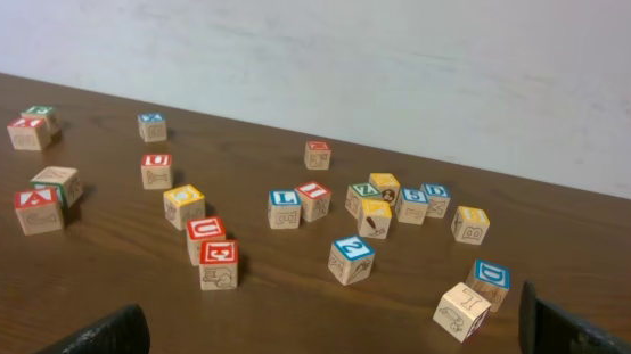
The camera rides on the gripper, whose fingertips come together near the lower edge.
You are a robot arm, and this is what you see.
1. Is 0.45 m more than the distance from the fingertips to the plain block seen at [462, 310]?
yes
